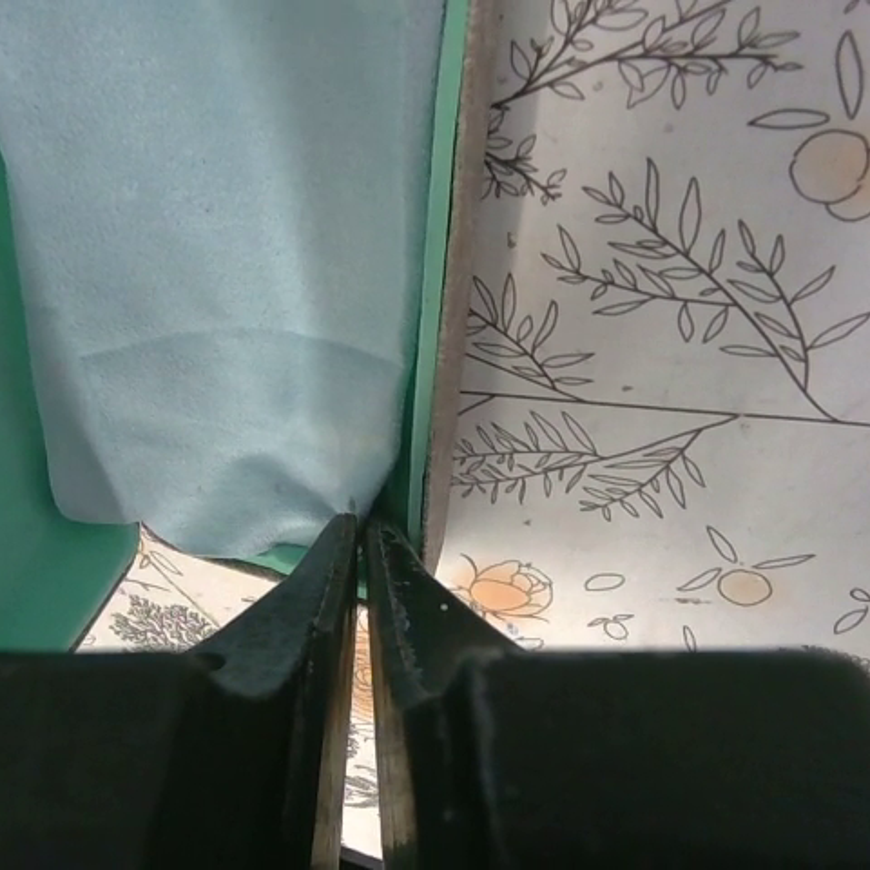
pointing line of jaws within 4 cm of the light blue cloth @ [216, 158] No
